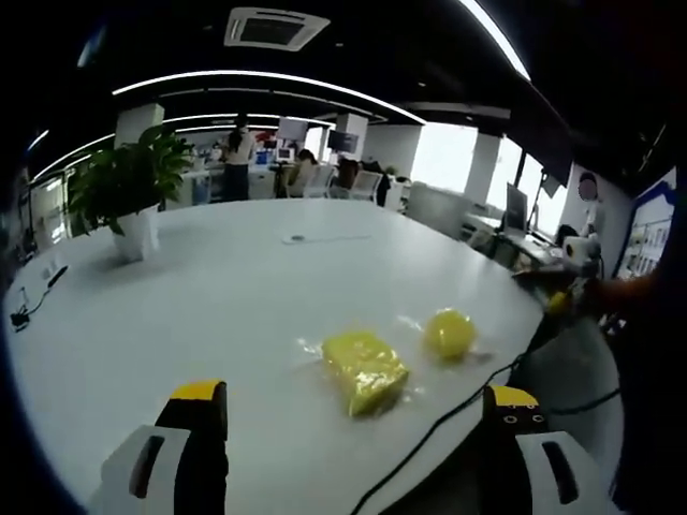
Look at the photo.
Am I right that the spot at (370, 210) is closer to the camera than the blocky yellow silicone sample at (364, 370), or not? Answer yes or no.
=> no
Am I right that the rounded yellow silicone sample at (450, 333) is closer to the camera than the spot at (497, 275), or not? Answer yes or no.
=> yes
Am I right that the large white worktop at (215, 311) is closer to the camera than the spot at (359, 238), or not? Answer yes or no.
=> yes
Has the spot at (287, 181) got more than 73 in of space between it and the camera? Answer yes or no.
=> yes
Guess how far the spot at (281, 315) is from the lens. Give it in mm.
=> I'd estimate 336 mm.
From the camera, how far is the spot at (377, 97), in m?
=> It's roughly 3.611 m from the lens.
